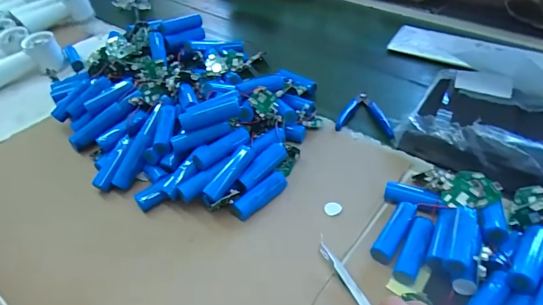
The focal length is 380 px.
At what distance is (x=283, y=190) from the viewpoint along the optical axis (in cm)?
46.4

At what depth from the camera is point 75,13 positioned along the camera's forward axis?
886 mm

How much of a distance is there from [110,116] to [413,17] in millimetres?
691

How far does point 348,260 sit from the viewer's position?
1.276ft

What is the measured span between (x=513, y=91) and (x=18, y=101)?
79.1 centimetres

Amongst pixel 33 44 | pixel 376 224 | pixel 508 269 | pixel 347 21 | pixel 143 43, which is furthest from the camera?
pixel 347 21

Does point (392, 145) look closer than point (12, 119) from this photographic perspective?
Yes

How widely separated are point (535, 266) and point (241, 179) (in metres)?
0.294

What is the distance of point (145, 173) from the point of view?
0.492 m

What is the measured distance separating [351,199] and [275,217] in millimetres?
93

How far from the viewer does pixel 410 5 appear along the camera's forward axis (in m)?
0.885

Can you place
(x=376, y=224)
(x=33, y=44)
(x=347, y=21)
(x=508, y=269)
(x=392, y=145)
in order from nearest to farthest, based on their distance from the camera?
1. (x=508, y=269)
2. (x=376, y=224)
3. (x=392, y=145)
4. (x=33, y=44)
5. (x=347, y=21)

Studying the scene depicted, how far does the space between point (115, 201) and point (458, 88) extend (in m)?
0.496

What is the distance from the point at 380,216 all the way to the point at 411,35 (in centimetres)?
47.8

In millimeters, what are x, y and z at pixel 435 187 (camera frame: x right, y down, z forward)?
(182, 38, 422)

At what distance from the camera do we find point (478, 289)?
0.340 meters

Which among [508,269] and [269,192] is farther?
[269,192]

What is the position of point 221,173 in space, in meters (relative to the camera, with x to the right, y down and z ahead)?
(-0.058, 0.024, 0.438)

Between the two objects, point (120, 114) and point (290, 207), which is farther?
point (120, 114)

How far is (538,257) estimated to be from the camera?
0.339 meters

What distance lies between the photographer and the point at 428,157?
1.662 feet

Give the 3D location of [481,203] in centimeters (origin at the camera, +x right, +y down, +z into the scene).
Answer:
(21.9, 5.4, 39.9)

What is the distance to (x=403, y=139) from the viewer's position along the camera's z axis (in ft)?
1.710
